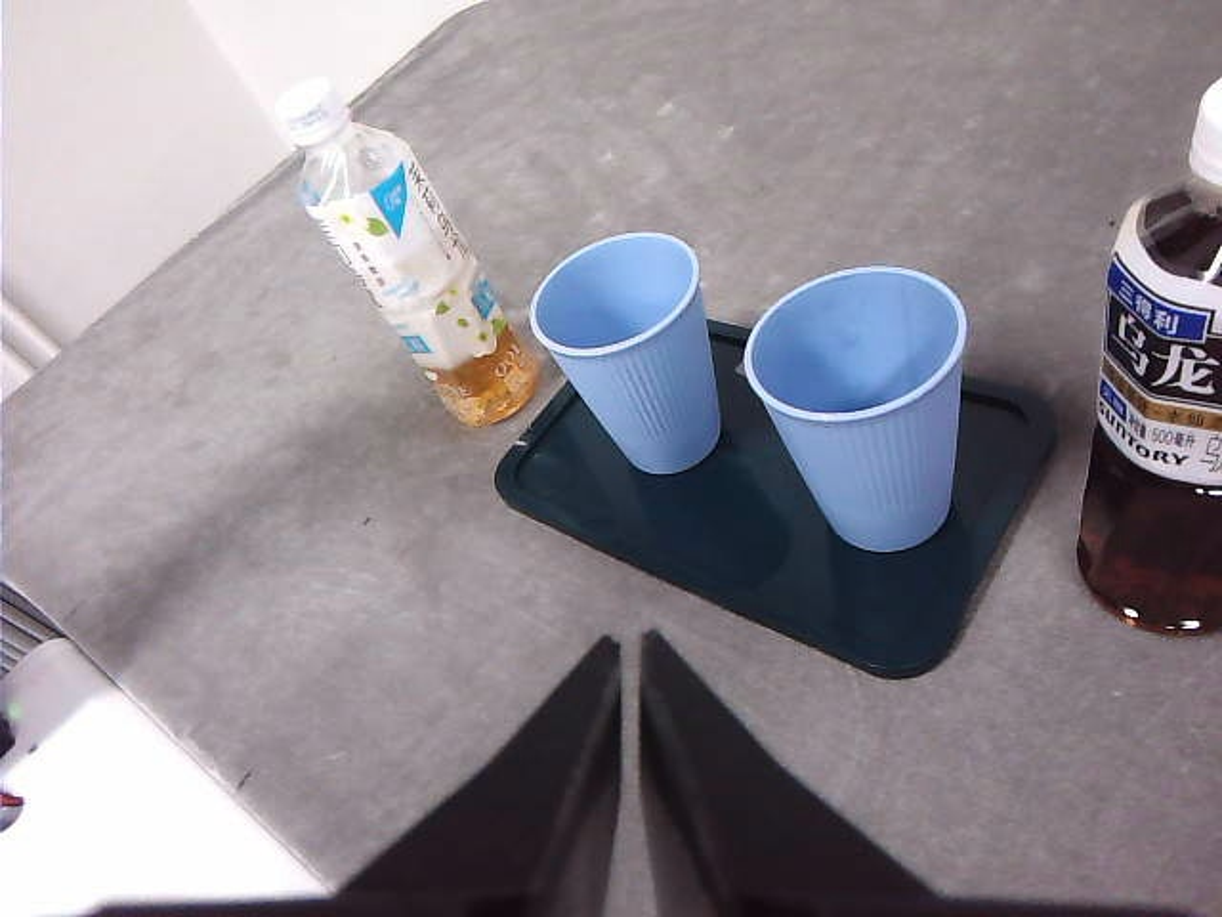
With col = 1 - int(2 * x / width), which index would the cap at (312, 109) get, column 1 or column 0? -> Column 1.
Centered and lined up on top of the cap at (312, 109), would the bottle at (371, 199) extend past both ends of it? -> Yes.
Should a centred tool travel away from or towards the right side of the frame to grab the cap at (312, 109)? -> Away from.
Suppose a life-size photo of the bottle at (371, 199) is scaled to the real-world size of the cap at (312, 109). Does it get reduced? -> Yes.
